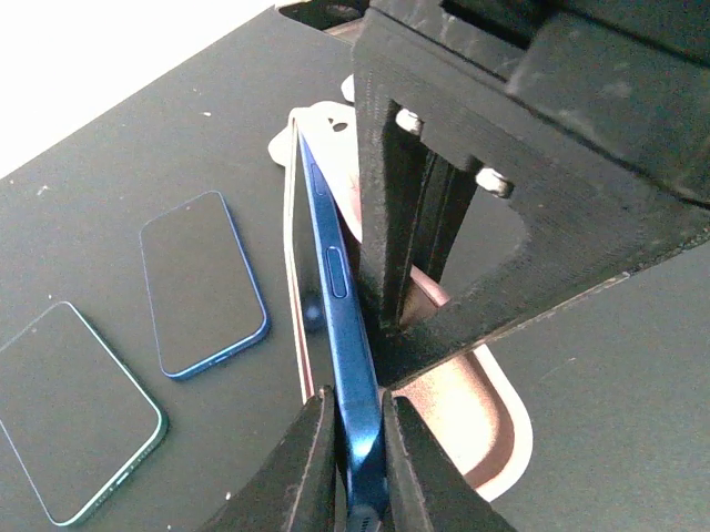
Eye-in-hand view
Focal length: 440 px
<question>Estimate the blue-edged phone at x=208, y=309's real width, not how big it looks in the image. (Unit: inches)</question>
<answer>From the image, the width of the blue-edged phone at x=208, y=309 is estimated at 2.9 in.</answer>
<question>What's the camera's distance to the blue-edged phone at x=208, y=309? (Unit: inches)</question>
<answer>The distance between the lens and the blue-edged phone at x=208, y=309 is 11.0 in.</answer>
